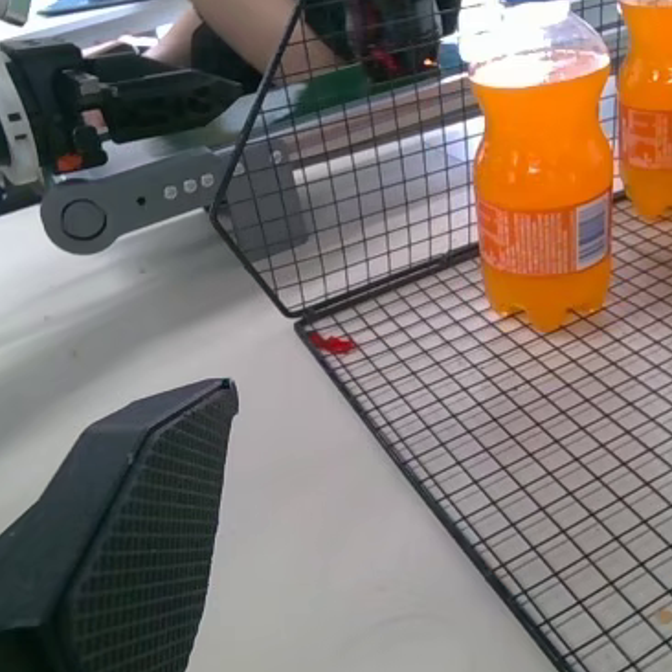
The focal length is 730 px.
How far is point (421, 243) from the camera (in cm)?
43.8
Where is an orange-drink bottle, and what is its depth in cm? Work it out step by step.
Location: (538, 63)
Endpoints: (483, 142), (602, 132)
Size in the image = sqrt((602 - 483)**2 + (142 - 132)**2) = 119 px
Real size ~ 5.0 cm
Depth = focal length * real size / size in the image = 730 * 5.0 / 119 = 30.7 cm
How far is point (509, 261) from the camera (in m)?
0.328
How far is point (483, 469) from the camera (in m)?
0.282
